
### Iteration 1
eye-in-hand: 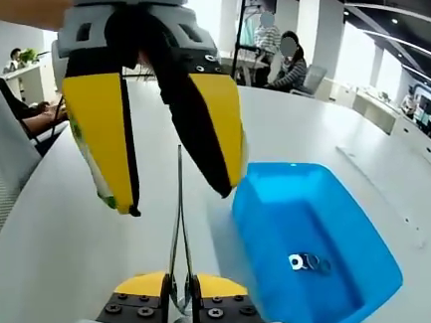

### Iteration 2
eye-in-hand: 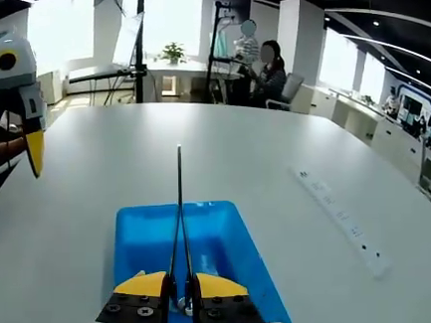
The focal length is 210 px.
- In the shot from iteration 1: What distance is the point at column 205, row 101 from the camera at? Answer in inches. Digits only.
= 3.2

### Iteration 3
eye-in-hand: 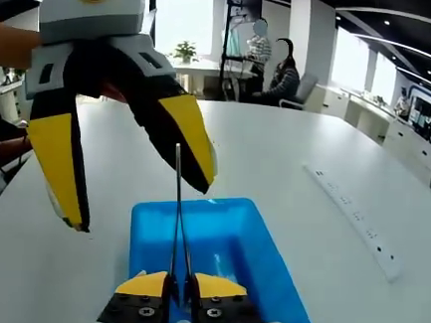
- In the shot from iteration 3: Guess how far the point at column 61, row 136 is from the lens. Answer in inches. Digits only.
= 2.6
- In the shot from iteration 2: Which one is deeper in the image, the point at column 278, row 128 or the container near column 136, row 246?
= point at column 278, row 128
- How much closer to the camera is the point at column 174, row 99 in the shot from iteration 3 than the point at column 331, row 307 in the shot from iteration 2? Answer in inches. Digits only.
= 2.6
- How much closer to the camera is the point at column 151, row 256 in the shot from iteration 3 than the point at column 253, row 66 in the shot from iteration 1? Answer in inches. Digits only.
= 75.6
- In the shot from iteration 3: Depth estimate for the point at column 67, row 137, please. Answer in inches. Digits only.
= 2.6
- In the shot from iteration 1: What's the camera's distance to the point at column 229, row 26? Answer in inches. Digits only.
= 139.0
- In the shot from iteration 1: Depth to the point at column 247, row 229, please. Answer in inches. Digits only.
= 7.0
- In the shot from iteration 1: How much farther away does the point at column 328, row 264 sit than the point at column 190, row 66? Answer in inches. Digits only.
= 3.3
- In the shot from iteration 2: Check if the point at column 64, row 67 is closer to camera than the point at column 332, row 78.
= Yes
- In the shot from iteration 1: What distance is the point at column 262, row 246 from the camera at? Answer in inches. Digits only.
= 5.9
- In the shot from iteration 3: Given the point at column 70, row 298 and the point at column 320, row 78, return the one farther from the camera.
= point at column 320, row 78
